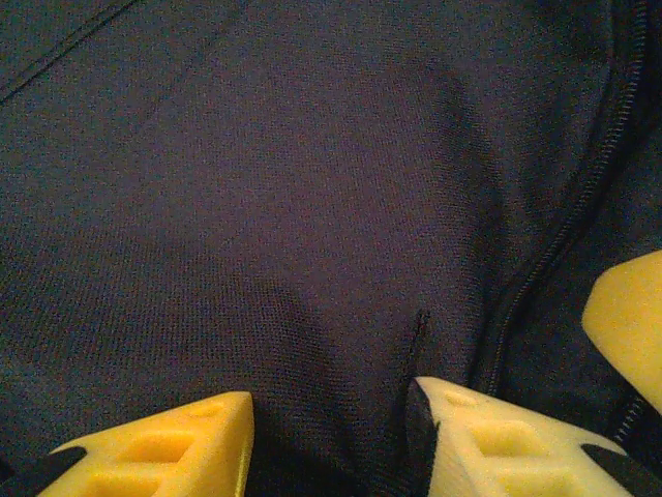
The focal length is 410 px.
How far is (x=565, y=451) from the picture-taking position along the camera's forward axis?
60 millimetres

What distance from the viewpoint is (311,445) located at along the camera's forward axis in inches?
3.63

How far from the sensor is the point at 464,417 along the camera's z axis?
0.072m

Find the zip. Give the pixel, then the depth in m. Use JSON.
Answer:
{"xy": [564, 233], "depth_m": 0.124}

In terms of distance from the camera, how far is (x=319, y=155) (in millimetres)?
134

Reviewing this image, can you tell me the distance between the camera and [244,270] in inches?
4.36

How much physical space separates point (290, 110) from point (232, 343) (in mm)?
82

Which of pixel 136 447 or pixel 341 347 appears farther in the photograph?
pixel 341 347

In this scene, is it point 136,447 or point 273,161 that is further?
point 273,161

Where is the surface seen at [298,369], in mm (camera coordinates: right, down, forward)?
(-7, 29, 99)

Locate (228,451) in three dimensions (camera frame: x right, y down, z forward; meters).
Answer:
(-0.017, 0.036, 0.072)

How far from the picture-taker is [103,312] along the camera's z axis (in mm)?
97

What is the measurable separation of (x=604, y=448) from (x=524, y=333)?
2.24 inches

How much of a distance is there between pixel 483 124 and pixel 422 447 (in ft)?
0.347

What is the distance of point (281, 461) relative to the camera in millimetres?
92

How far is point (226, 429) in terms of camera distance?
0.236 ft

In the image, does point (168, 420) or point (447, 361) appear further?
point (447, 361)
